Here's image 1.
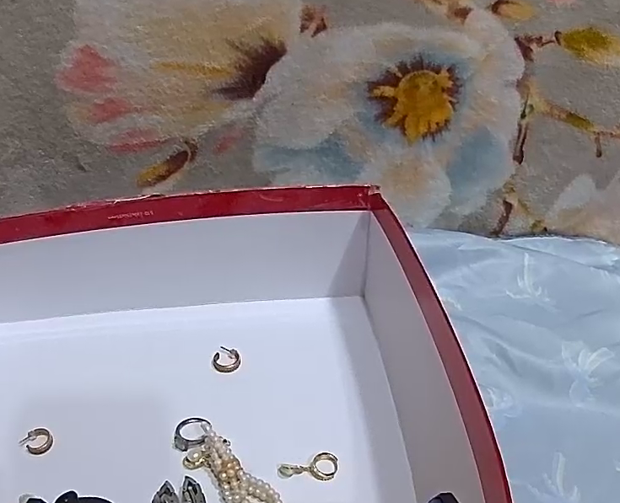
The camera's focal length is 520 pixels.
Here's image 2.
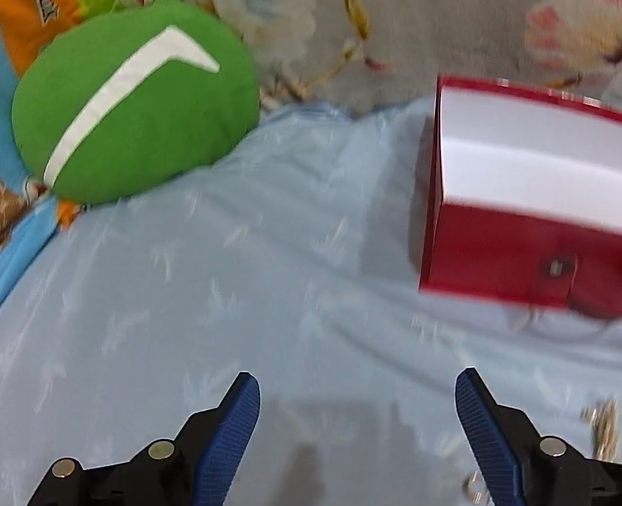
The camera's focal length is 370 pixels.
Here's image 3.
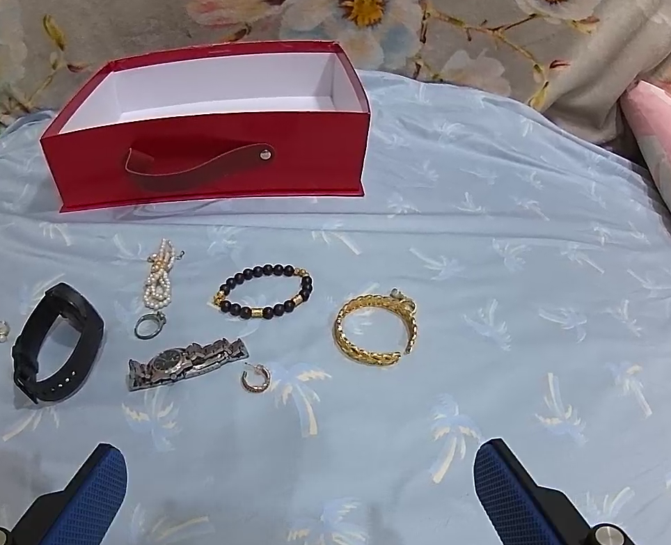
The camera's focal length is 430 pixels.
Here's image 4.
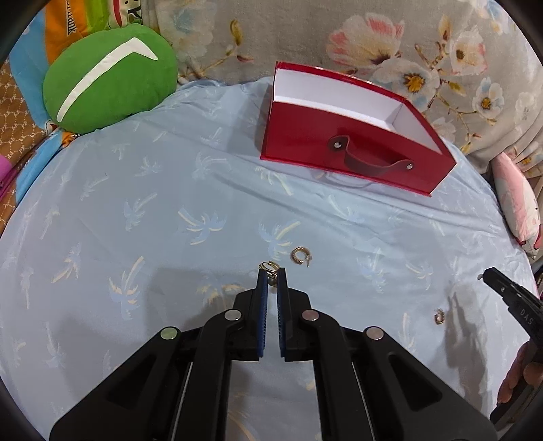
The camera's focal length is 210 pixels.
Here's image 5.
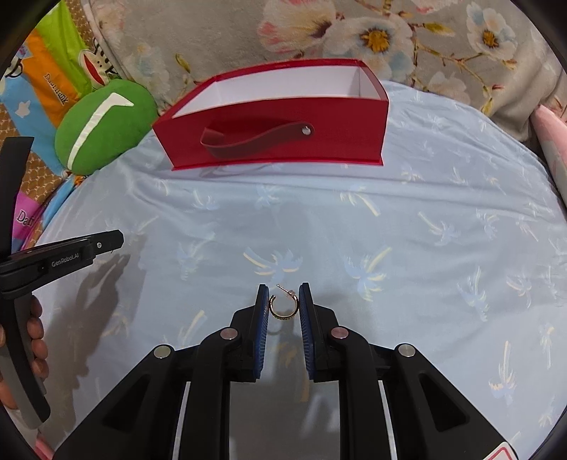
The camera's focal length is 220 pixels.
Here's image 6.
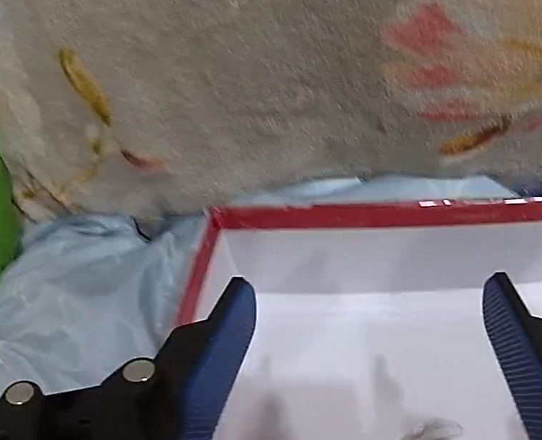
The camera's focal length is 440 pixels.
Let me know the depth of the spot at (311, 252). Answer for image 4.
20 cm

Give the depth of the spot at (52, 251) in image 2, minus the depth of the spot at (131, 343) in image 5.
23 cm

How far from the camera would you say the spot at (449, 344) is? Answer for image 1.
22 cm

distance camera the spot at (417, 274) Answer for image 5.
16 cm

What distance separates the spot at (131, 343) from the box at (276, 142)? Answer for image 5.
27 cm

